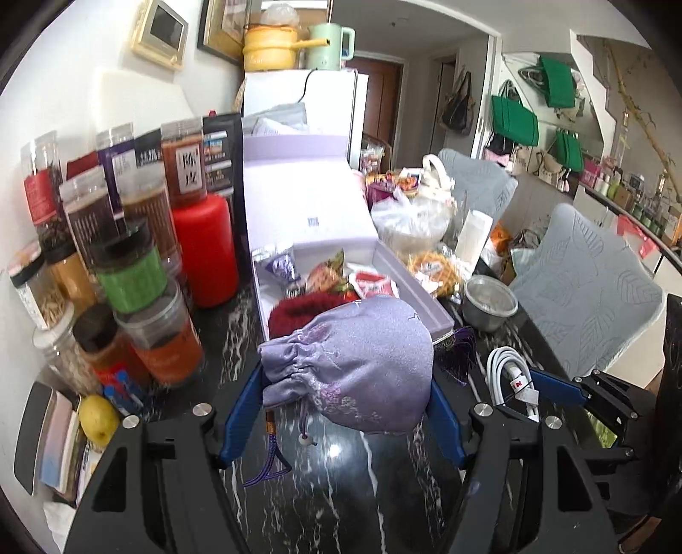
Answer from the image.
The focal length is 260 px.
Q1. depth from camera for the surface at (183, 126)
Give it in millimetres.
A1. Roughly 230 millimetres

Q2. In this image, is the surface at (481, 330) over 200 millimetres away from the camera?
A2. Yes

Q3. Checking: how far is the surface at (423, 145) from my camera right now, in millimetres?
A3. Roughly 2817 millimetres

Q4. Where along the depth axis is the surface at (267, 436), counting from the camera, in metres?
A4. Roughly 0.229 metres

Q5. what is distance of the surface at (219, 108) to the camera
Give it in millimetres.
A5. Roughly 739 millimetres

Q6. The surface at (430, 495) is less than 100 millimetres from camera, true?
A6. No

